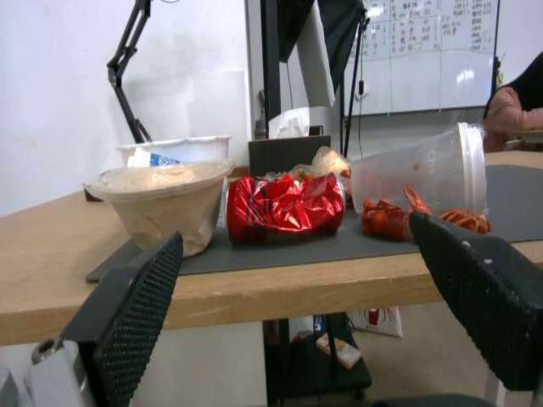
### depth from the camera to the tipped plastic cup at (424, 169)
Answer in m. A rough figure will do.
0.32

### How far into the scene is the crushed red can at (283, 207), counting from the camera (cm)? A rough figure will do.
32

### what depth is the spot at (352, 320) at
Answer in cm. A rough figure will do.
150

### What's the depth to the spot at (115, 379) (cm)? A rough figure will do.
7

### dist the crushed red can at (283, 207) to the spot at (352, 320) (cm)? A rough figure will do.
133

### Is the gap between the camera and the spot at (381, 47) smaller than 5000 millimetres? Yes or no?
yes

